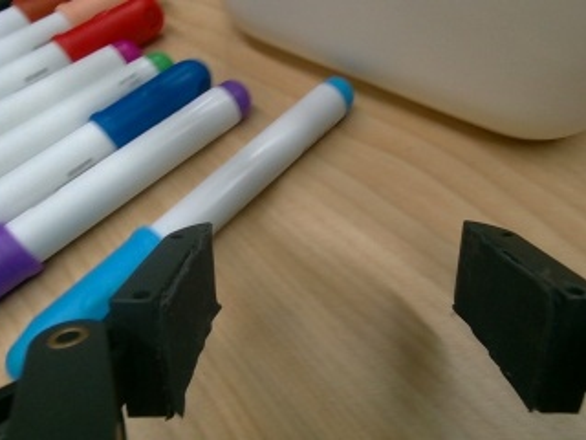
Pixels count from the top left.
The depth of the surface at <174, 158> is 139 millimeters.
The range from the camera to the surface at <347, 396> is 106 millimeters.
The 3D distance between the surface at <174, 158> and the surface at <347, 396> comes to 94 millimeters.
